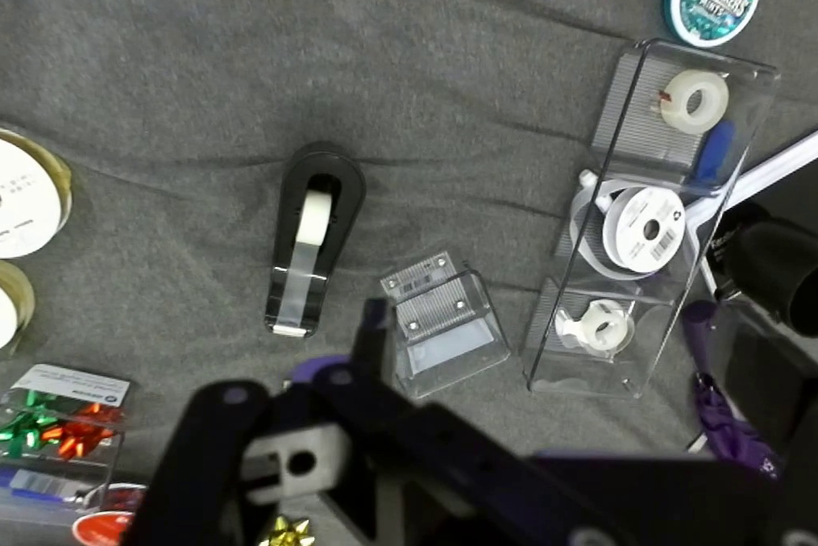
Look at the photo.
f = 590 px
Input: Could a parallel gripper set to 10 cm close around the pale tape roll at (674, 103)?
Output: yes
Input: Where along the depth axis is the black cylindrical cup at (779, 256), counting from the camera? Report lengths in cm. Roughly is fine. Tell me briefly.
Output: About 53 cm from the camera.
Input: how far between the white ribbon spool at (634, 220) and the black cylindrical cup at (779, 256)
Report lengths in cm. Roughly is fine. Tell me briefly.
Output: Estimated: 13 cm.
